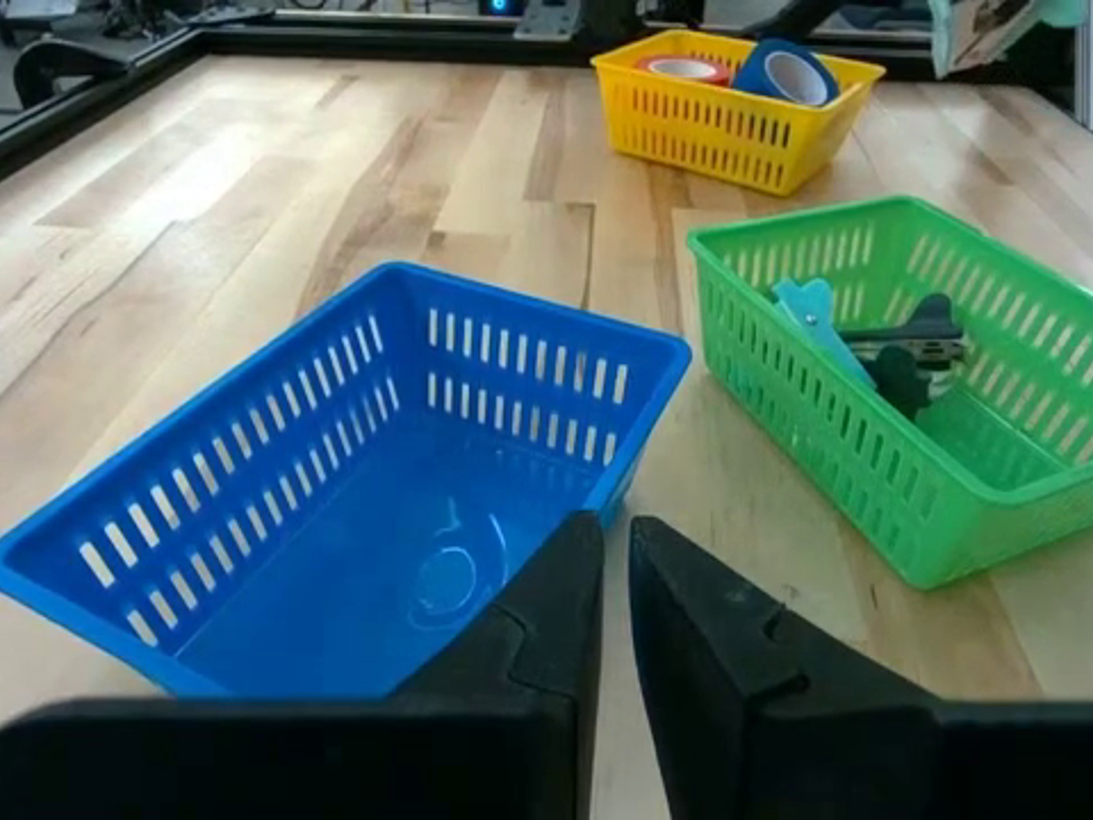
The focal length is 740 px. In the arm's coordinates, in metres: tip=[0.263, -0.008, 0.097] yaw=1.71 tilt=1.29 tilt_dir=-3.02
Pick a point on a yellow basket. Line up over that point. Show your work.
Yellow basket: at (727, 137)
Where the gripper would land: below the image
Gap right in the image: about 0.102 m
Gap up in the image: about 0.391 m
Image right, in the arm's axes = (cos(yaw), sin(yaw)) = (cos(1.71), sin(1.71)) = (-0.139, 0.990)
Image up, in the arm's axes = (-sin(yaw), cos(yaw)) = (-0.990, -0.139)
Move = gap right * image right + gap up * image up = 0.102 * (-0.139, 0.990) + 0.391 * (-0.990, -0.139) = (-0.401, 0.047) m
New position = tip + move = (0.263, -0.008) + (-0.401, 0.047) = (-0.138, 0.039) m
Length of the move = sqrt((-0.401)^2 + 0.047^2) = 0.404 m
Lined up already (within 0.02 m)? 0.404 >= 0.02, so no
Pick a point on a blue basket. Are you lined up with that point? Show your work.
Blue basket: at (269, 547)
Where the gripper would land: below the image
Gap right in the image: about -0.095 m
Gap up in the image: about 0.087 m
Image right, in the arm's axes = (cos(yaw), sin(yaw)) = (cos(1.71), sin(1.71)) = (-0.139, 0.990)
Image up, in the arm's axes = (-sin(yaw), cos(yaw)) = (-0.990, -0.139)
Move = gap right * image right + gap up * image up = -0.095 * (-0.139, 0.990) + 0.087 * (-0.990, -0.139) = (-0.073, -0.106) m
New position = tip + move = (0.263, -0.008) + (-0.073, -0.106) = (0.190, -0.114) m
Length of the move = sqrt((-0.073)^2 + (-0.106)^2) = 0.129 m
Lined up (within 0.02 m)? 0.129 >= 0.02, so no
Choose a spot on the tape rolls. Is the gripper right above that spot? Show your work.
Tape rolls: at (775, 64)
Where the gripper would land: below the image
Gap right in the image: about 0.129 m
Gap up in the image: about 0.411 m
Image right, in the arm's axes = (cos(yaw), sin(yaw)) = (cos(1.71), sin(1.71)) = (-0.139, 0.990)
Image up, in the arm's axes = (-sin(yaw), cos(yaw)) = (-0.990, -0.139)
Move = gap right * image right + gap up * image up = 0.129 * (-0.139, 0.990) + 0.411 * (-0.990, -0.139) = (-0.425, 0.071) m
New position = tip + move = (0.263, -0.008) + (-0.425, 0.071) = (-0.162, 0.063) m
Length of the move = sqrt((-0.425)^2 + 0.071^2) = 0.431 m
Lined up (within 0.02 m)? 0.431 >= 0.02, so no
